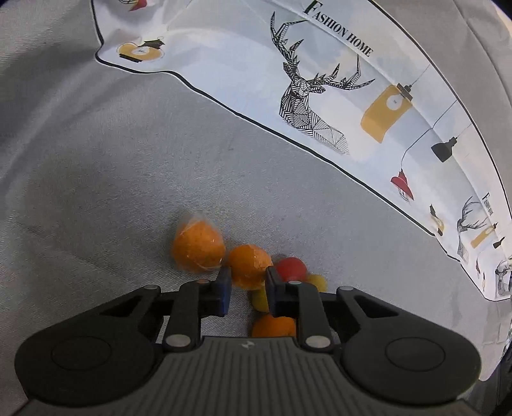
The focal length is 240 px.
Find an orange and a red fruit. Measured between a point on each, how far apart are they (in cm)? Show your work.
Orange: at (248, 260), depth ≈ 14.8 cm
Red fruit: at (290, 268), depth ≈ 20.5 cm
Offset in the image plane ≈ 4.1 cm
Depth offset = 20.5 - 14.8 = 5.7 cm
Distance = √(offset in the image plane² + depth offset²) = √(4.1² + 5.7²) = 7.0 cm
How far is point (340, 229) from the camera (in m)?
0.269
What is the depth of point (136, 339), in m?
0.057
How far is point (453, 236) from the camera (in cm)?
46.1
